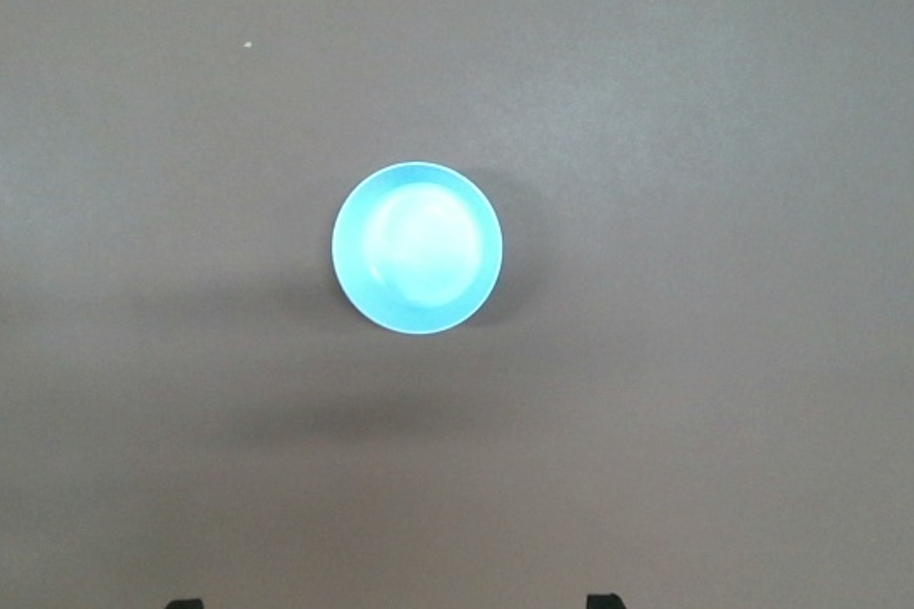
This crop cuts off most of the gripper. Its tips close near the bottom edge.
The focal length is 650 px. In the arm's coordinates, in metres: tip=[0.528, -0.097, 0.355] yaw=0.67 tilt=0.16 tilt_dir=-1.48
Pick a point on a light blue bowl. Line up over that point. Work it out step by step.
Light blue bowl: at (419, 236)
Spot straight below the gripper: (460, 336)
Gap right in the picture ≈ -0.031 m
Gap up in the picture ≈ 0.078 m
Picture right, in the arm's axes = (cos(yaw), sin(yaw)) = (cos(0.67), sin(0.67)) = (0.784, 0.621)
Picture up, in the arm's axes = (-sin(yaw), cos(yaw)) = (-0.621, 0.784)
Move = gap right × picture right + gap up × picture up = -0.031 × (0.784, 0.621) + 0.078 × (-0.621, 0.784) = (-0.073, 0.042) m
Target = tip + move = (0.528, -0.097) + (-0.073, 0.042) = (0.455, -0.055) m
Distance to move = √((-0.073)² + 0.042²) = 0.084 m
Lined up to begin with (within 0.02 m)? 0.084 ≥ 0.02, so no
